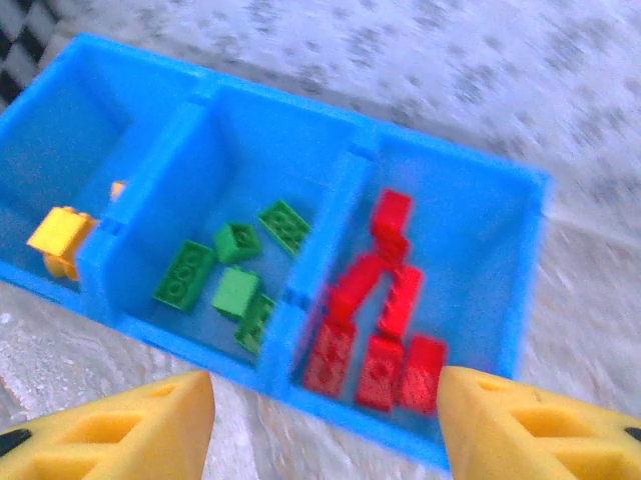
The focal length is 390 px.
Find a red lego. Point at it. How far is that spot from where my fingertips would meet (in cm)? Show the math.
Where the fingertips would meet: pixel (326, 388), depth: about 9.3 cm
Red lego: pixel (428, 352), depth: about 34.3 cm
Forward = object depth - fingertip depth = 34.3 - 9.3 = 25.0 cm
Right of the fingertips: about 9.2 cm
Down from the fingertips: about 6.3 cm
Straight-line distance = sqrt(forward^2 + right^2 + down^2) = sqrt(25.0^2 + 9.2^2 + 6.3^2) = 27.4 cm
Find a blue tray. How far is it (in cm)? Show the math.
Location: (207, 145)
Edges: (217, 372), (303, 98)
Span in the image = sqrt((303 - 217)^2 + (372 - 98)^2) = 287 px
Actual span: about 24.3 cm
Distance from the camera = focal length * actual span / span in the image = 390 * 24.3 / 287 = 33.0 cm
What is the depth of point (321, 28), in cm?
39.5
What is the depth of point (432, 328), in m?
0.37
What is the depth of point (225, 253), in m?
0.38
